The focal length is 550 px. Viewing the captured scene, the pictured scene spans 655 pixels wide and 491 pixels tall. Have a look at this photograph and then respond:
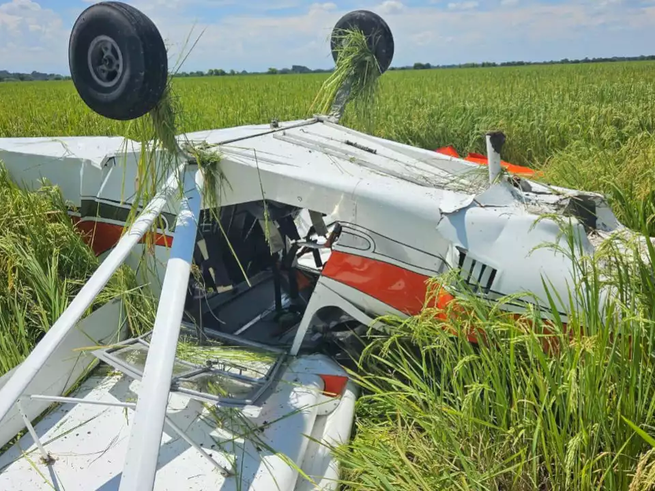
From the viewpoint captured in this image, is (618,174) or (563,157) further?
(563,157)

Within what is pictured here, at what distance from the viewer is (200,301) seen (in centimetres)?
334

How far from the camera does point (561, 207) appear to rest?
2541mm

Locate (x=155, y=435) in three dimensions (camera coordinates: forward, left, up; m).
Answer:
(1.71, 0.52, -0.57)

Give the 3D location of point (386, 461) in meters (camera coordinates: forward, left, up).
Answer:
(2.06, -0.22, -0.81)

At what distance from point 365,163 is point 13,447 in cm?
216

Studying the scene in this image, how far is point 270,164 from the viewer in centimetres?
285

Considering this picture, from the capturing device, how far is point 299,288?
12.6 ft

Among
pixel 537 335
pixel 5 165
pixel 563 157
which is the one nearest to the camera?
pixel 537 335

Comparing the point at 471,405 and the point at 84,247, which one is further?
the point at 84,247

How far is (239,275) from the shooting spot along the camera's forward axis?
384 centimetres

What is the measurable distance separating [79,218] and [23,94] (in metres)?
17.7

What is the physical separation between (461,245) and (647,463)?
106cm

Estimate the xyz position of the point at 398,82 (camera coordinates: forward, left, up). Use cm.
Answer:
(1999, -257, 592)

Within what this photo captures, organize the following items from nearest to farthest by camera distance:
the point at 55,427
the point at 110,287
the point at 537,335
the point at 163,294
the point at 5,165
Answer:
the point at 537,335
the point at 163,294
the point at 55,427
the point at 110,287
the point at 5,165

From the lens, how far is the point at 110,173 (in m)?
3.47

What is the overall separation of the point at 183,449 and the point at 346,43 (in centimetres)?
299

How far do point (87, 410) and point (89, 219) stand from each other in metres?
1.48

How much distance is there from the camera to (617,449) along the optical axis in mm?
1683

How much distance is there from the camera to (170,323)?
206cm

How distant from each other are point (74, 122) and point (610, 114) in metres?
8.08

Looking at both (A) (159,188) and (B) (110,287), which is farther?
(B) (110,287)

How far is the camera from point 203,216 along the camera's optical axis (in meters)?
3.32
